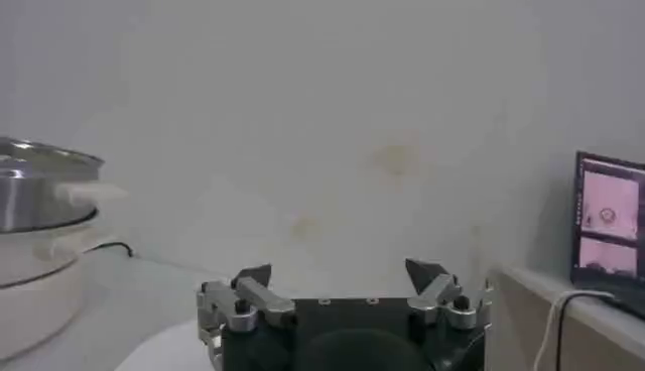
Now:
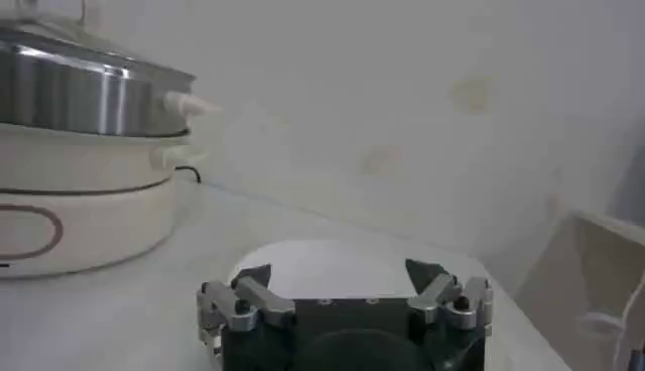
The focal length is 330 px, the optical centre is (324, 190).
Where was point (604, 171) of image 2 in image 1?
[517, 228]
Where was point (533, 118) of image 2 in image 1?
[448, 182]
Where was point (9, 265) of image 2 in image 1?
out of view
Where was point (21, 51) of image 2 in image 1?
out of view
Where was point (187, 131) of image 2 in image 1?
[95, 213]
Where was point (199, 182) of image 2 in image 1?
[129, 254]
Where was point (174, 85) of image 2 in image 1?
[73, 175]
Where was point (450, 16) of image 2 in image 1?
[364, 95]
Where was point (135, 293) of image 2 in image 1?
out of view
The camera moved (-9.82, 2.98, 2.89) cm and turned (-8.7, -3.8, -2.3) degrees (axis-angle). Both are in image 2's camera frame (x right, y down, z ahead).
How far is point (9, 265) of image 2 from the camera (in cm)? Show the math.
Match in image 1: out of view, so can't triangulate
Depth by eye ≈ 29.6 cm
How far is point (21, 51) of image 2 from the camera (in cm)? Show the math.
Match in image 1: out of view, so can't triangulate
Depth by eye ≈ 24.9 cm
